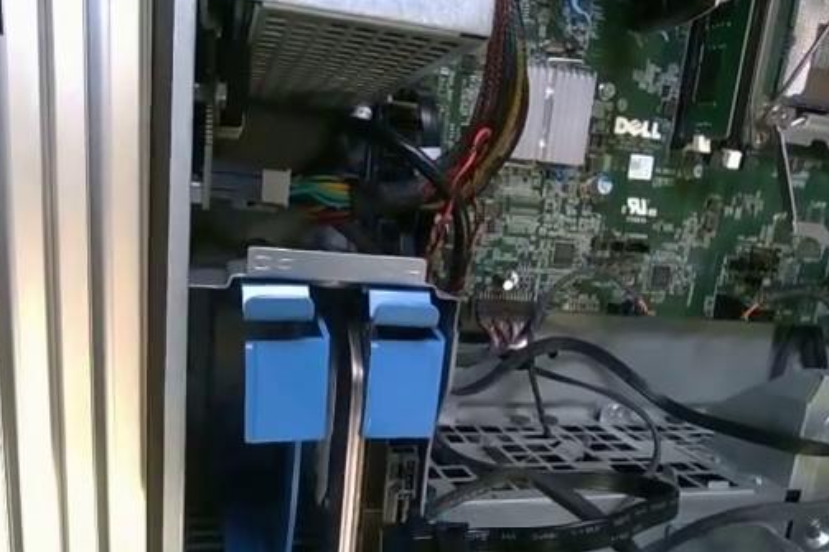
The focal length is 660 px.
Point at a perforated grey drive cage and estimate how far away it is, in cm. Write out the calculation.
Position in the image: (355, 20)
Edge pixels: (252, 27), (490, 27)
Size in pixels = 490 - 252 = 238 px
True size ≈ 5.4 cm
Distance = focal length × true size / size in pixels = 660 × 5.4 / 238 = 15.0 cm
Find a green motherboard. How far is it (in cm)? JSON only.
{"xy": [691, 226], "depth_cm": 34.0}
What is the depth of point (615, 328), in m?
0.357
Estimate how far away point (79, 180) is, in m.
0.282
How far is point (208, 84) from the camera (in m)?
0.156
